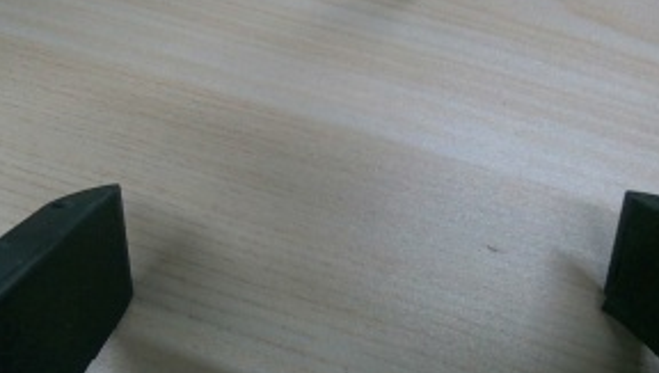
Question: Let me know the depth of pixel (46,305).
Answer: In this image, the depth of pixel (46,305) is roughly 69 mm.

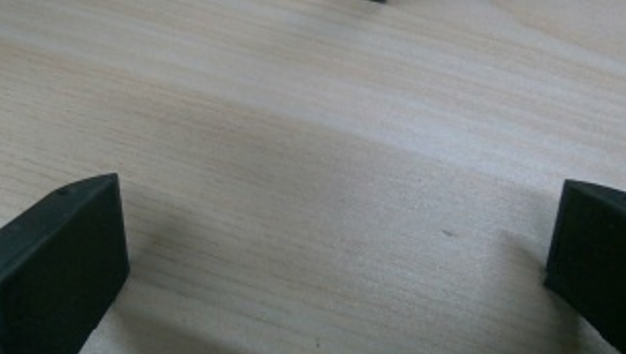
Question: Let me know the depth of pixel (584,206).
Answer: In this image, the depth of pixel (584,206) is roughly 92 mm.

